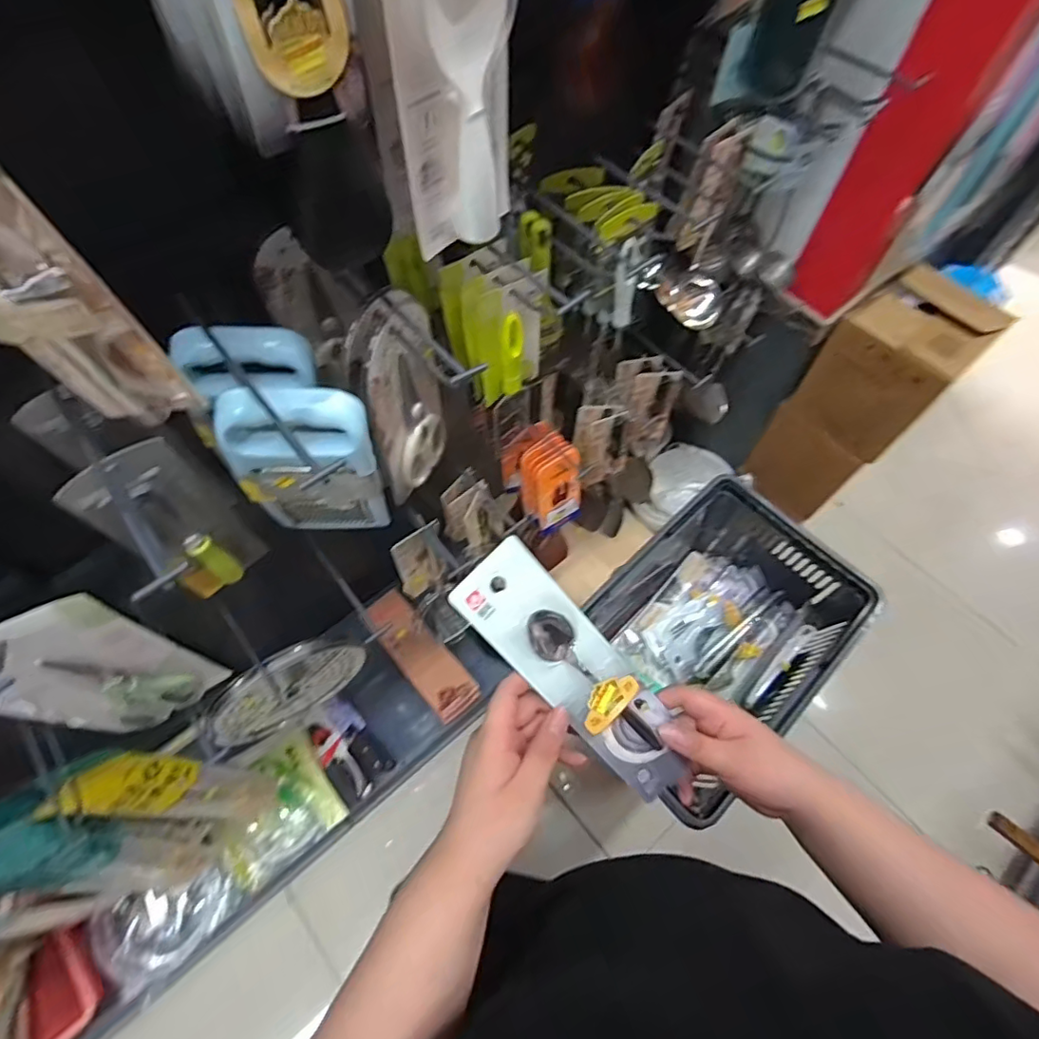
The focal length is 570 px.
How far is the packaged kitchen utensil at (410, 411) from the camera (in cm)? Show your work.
Edges: (388, 293), (421, 486)
Real size across the line of sight ~ 22.2 cm
Size in the image = sqrt((421 - 388)**2 + (486 - 293)**2) = 196 px
Distance = focal length * real size / size in the image = 570 * 22.2 / 196 = 64.6 cm
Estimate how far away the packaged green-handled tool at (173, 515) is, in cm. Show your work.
Edges: (90, 464), (246, 568)
Real size across the line of sight ~ 18.8 cm
Size in the image = sqrt((246 - 90)**2 + (568 - 464)**2) = 187 px
Distance = focal length * real size / size in the image = 570 * 18.8 / 187 = 57.3 cm
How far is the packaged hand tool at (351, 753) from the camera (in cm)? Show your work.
Edges: (318, 710), (377, 788)
Real size across the line of sight ~ 22.1 cm
Size in the image = sqrt((377 - 318)**2 + (788 - 710)**2) = 98 px
Distance = focal length * real size / size in the image = 570 * 22.1 / 98 = 128.5 cm
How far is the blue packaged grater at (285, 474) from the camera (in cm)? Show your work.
Edges: (218, 451), (374, 451)
Real size across the line of sight ~ 15.9 cm
Size in the image = 374 - 218 = 156 px
Distance = focal length * real size / size in the image = 570 * 15.9 / 156 = 58.1 cm
